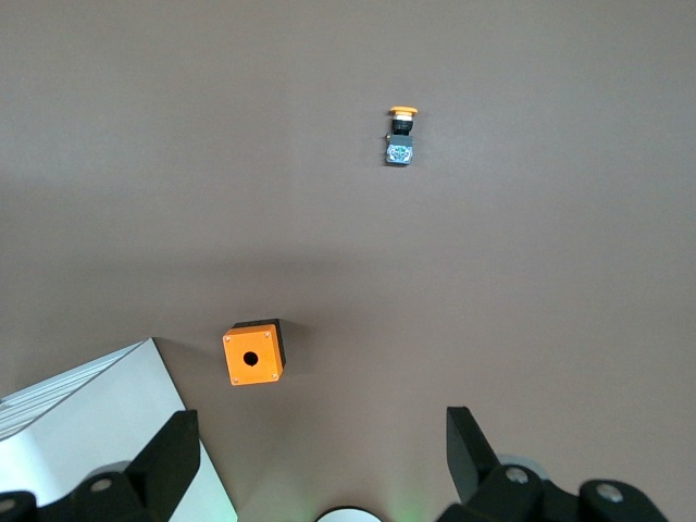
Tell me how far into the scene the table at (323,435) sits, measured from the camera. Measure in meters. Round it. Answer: about 0.70 meters
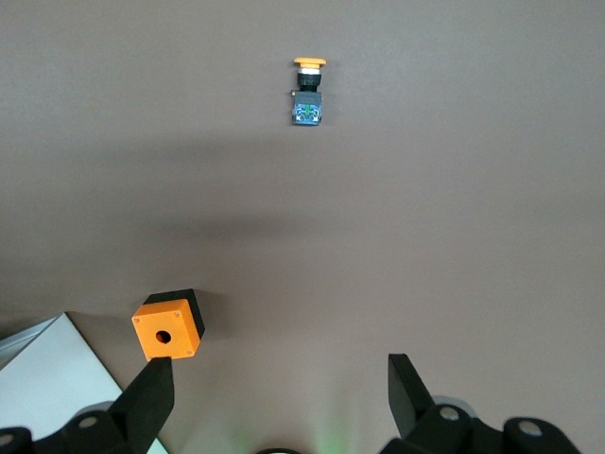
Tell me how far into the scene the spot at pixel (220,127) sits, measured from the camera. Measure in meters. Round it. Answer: about 0.48 meters
